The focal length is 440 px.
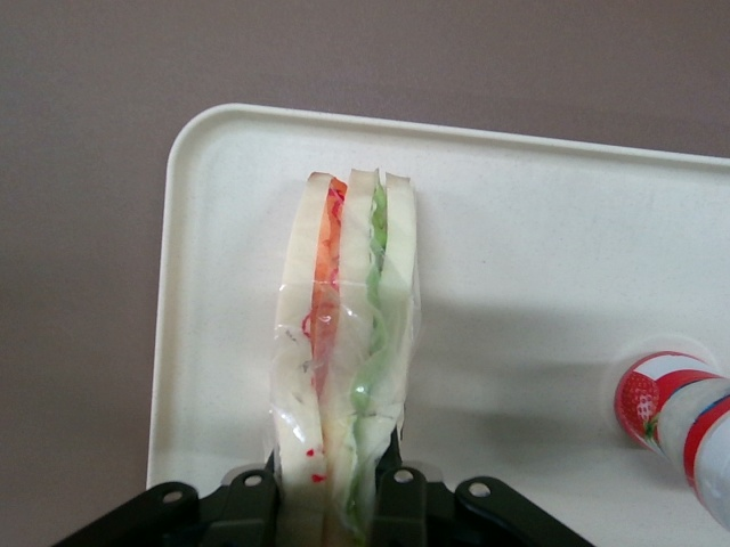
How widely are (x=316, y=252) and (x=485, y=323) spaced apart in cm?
10.8

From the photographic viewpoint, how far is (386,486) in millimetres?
112

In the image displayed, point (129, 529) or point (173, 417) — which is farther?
point (173, 417)

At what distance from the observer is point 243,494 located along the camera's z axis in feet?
0.35

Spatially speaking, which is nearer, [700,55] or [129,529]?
[129,529]

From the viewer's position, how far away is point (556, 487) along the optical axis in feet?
0.75

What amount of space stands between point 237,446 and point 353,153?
16.4 centimetres

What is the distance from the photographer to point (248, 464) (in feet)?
0.77

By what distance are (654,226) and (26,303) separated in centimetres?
32.5

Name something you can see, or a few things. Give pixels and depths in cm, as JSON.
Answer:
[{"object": "sandwich", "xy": [343, 343], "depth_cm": 13.1}, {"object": "tray", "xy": [548, 275], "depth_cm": 21.6}]

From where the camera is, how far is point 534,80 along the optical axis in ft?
0.69

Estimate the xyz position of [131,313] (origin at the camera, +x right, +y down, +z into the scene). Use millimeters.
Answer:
(-126, 18, 234)

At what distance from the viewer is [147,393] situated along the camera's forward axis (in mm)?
238

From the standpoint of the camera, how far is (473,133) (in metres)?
0.20

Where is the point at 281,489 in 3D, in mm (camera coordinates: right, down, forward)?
(-24, 57, 120)

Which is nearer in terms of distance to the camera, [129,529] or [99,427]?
[129,529]

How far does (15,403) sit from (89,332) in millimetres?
61

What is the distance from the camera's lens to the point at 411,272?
14.7cm
